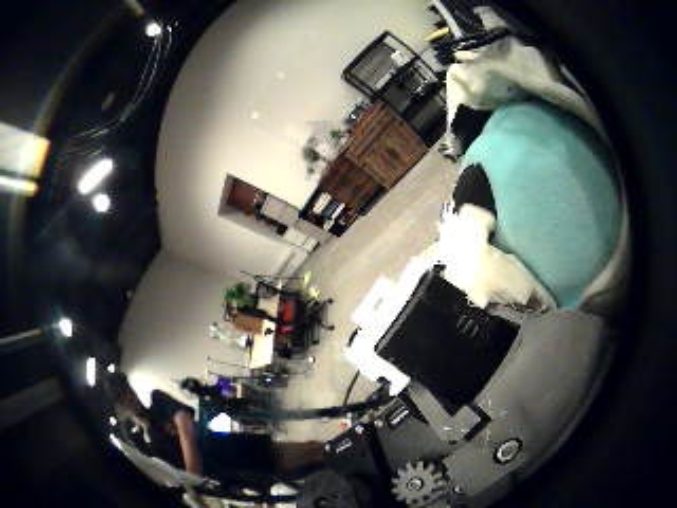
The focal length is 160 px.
- the point at (276,157) range from camera: 2.07 m
- the point at (377,223) depth value: 2.07 m
- the point at (335,263) z distance from camera: 2.58 m
- real distance the point at (276,157) to the point at (335,263): 1.88 m
- foreground pick, the point at (358,233) vs the point at (269,227): The point at (358,233)
